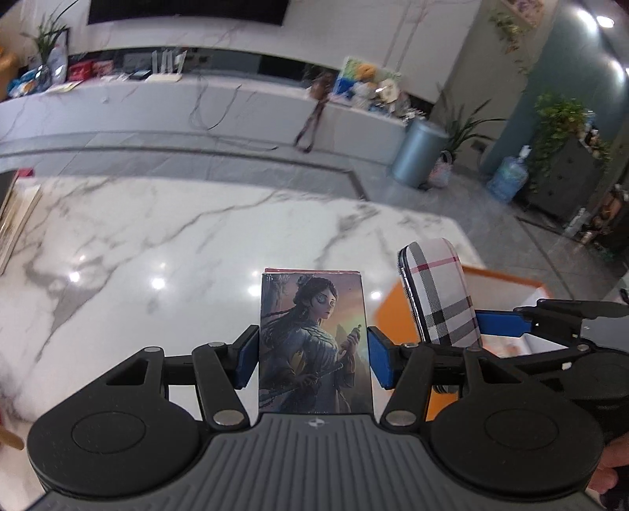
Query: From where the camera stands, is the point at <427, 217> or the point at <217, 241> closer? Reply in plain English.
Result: Of the point at <427, 217> and the point at <217, 241>, the one in front from the camera's view is the point at <217, 241>.
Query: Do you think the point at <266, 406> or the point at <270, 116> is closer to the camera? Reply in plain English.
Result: From the camera's viewpoint, the closer of the point at <266, 406> and the point at <270, 116> is the point at <266, 406>.
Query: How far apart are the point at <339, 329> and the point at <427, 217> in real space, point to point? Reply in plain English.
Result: The real-world distance between the point at <339, 329> and the point at <427, 217> is approximately 23.2 in.
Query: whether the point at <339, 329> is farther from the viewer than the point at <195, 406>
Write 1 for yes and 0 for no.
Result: 0
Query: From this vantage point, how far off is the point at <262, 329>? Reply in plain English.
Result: The photo places the point at <262, 329> at a depth of 5.4 in.
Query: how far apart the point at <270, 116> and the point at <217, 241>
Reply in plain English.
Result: The Euclidean distance from the point at <270, 116> to the point at <217, 241> measures 52.4 in.
